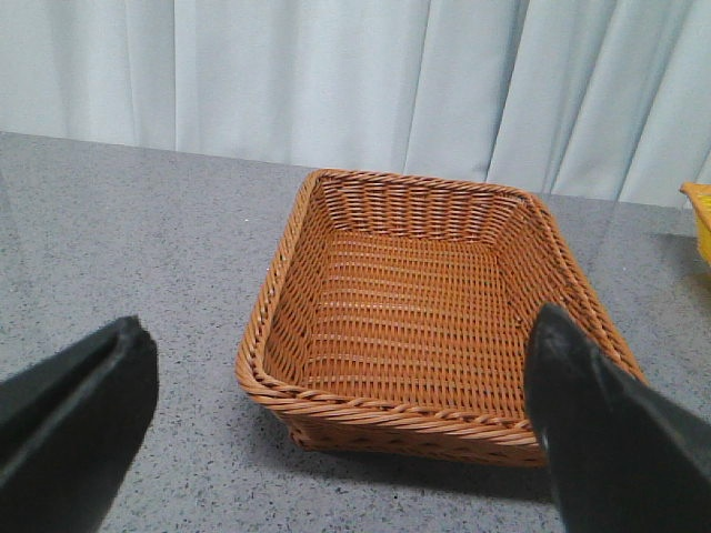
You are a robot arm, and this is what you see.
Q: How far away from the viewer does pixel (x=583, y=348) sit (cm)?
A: 8.8cm.
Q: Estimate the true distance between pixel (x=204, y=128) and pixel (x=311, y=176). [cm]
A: 25.0cm.
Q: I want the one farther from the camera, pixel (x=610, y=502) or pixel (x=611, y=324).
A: Pixel (x=611, y=324).
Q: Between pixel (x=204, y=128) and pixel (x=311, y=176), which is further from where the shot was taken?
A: Pixel (x=204, y=128).
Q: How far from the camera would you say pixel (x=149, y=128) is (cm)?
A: 73.3cm.
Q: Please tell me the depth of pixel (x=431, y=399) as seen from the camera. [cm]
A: 37.1cm.
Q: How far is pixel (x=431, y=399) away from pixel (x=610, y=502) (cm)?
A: 30.2cm.
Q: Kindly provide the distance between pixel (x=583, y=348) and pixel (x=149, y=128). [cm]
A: 73.8cm.
